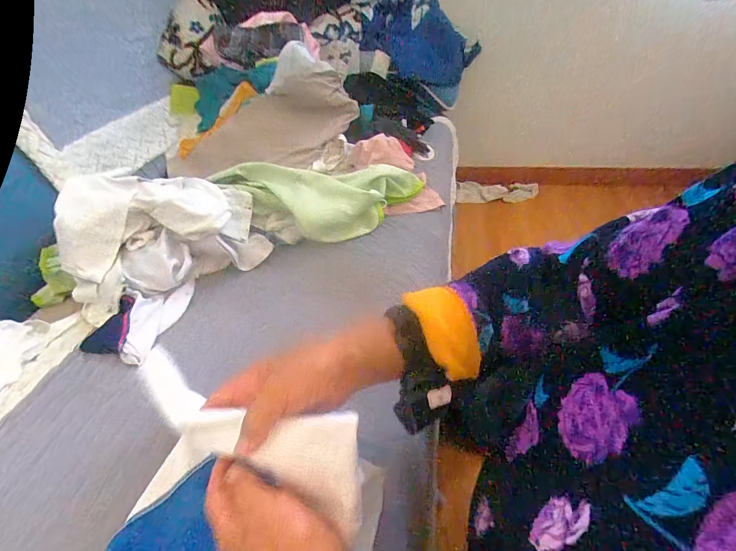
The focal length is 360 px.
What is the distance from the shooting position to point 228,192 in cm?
64.4

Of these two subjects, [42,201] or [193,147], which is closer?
[42,201]

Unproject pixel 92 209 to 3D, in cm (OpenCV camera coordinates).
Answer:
(-40.9, -9.7, 53.2)

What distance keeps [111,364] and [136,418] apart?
0.368 ft

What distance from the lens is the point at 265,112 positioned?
91.1cm

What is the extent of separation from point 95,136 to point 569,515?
977 mm

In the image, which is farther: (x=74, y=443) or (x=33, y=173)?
(x=33, y=173)

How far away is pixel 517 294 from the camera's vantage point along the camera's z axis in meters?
0.306

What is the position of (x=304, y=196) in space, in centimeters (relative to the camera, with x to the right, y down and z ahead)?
(-11.5, -14.2, 64.7)

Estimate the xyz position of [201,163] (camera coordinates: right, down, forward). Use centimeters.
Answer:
(-42.2, -28.3, 90.8)

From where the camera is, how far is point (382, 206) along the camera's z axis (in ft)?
2.293

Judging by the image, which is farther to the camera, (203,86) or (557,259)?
(203,86)

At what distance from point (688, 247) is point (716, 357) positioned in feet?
0.209

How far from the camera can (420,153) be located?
3.029 feet

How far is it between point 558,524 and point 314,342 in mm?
375

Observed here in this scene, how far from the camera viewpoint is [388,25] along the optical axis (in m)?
1.342

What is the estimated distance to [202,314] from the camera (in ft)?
1.863

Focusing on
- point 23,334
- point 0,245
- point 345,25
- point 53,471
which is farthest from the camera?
point 345,25

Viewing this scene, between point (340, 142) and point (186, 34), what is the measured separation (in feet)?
1.998

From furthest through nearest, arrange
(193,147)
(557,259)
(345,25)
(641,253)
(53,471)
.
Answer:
(345,25) → (193,147) → (53,471) → (557,259) → (641,253)

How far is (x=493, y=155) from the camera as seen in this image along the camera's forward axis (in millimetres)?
1214

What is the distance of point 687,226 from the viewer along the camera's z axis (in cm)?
21.4

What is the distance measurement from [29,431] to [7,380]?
111 millimetres
